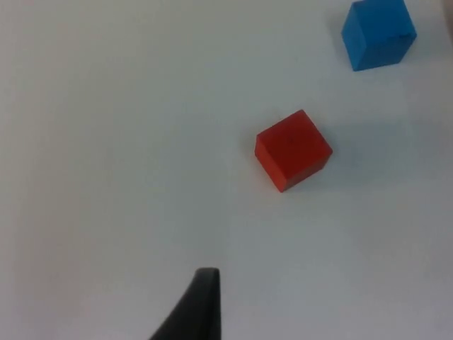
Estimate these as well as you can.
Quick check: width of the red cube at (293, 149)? about 64 millimeters
